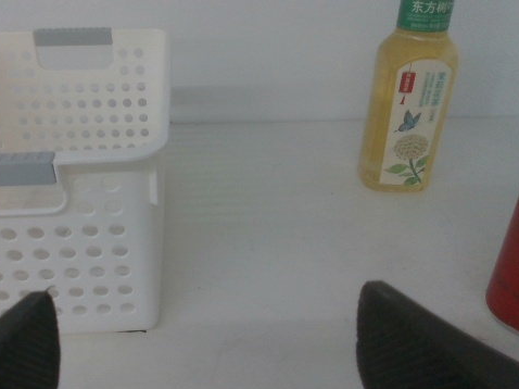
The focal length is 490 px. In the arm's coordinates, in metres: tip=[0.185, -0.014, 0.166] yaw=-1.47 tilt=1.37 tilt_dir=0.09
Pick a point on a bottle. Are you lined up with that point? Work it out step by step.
Bottle: pixel (417, 52)
Spot straight below the gripper: below the image
Error right in the image ≈ 0.185 m
Error up in the image ≈ 0.320 m
Image right, in the arm's axes = (cos(yaw), sin(yaw)) = (cos(-1.47), sin(-1.47)) = (0.101, -0.995)
Image up, in the arm's axes = (-sin(yaw), cos(yaw)) = (0.995, 0.101)
Move = error right × image right + error up × image up = 0.185 × (0.101, -0.995) + 0.320 × (0.995, 0.101) = (0.337, -0.152) m
Goal = tip + move = (0.185, -0.014) + (0.337, -0.152) = (0.522, -0.166) m
Length of the move = √(0.337² + (-0.152)²) = 0.370 m
Lined up (within 0.02 m)? 0.370 ≥ 0.02, so no
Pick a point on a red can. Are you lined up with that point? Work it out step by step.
Red can: pixel (514, 284)
Spot straight below the gripper: below the image
Error right in the image ≈ 0.207 m
Error up in the image ≈ 0.151 m
Image right, in the arm's axes = (cos(yaw), sin(yaw)) = (cos(-1.47), sin(-1.47)) = (0.101, -0.995)
Image up, in the arm's axes = (-sin(yaw), cos(yaw)) = (0.995, 0.101)
Move = error right × image right + error up × image up = 0.207 × (0.101, -0.995) + 0.151 × (0.995, 0.101) = (0.171, -0.191) m
Goal = tip + move = (0.185, -0.014) + (0.171, -0.191) = (0.356, -0.205) m
Length of the move = √(0.171² + (-0.191)²) = 0.256 m
Lined up (within 0.02 m)? 0.256 ≥ 0.02, so no
